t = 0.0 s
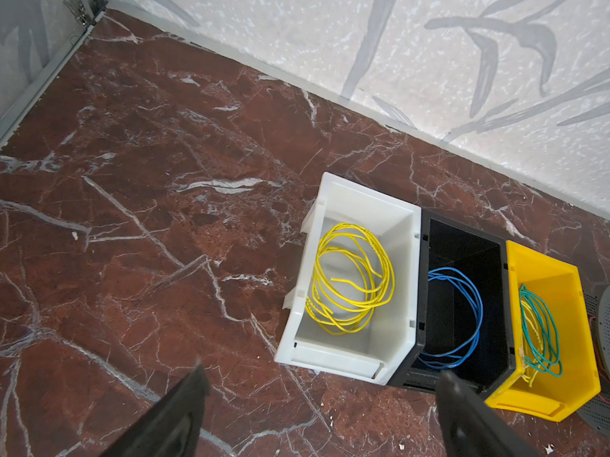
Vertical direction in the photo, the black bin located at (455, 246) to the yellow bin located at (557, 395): down.
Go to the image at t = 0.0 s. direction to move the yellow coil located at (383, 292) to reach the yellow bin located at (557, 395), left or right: right
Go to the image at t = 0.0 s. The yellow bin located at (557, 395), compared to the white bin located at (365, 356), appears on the right side in the image.
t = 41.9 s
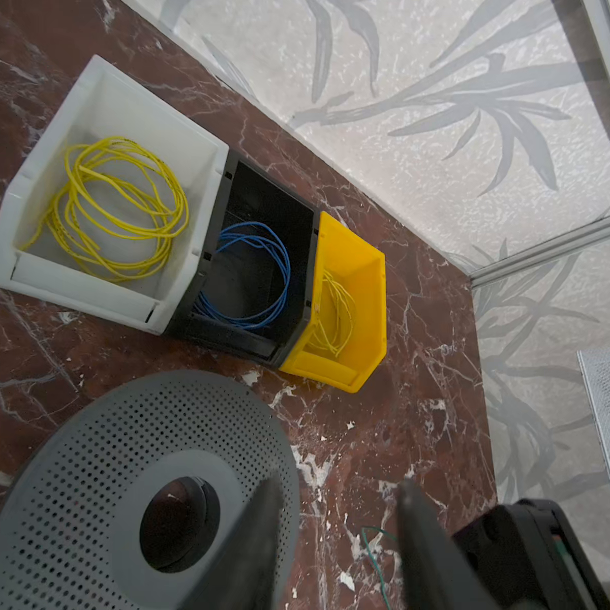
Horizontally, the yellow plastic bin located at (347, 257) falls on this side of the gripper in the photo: right
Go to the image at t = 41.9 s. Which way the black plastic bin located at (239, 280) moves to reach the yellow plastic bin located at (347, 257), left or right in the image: right.
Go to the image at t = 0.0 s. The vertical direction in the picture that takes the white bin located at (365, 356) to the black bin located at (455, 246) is up.
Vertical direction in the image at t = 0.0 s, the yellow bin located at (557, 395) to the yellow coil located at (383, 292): up.
